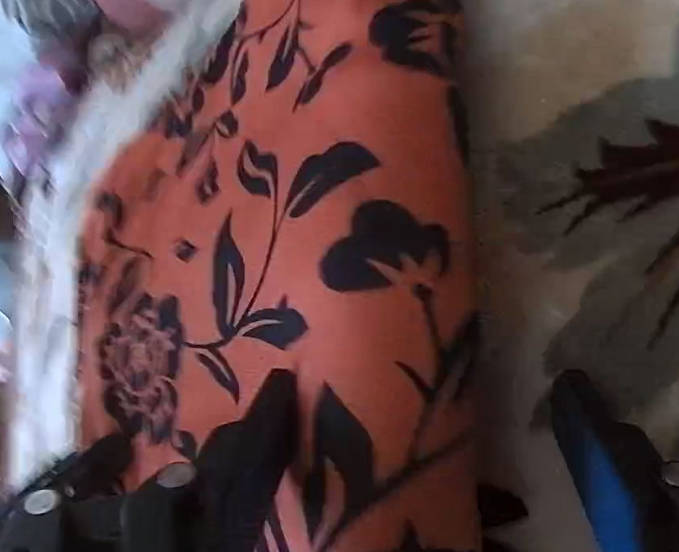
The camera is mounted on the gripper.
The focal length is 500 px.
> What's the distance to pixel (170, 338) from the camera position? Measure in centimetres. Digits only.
19
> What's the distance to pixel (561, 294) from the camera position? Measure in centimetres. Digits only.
12
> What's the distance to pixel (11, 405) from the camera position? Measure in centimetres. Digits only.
75
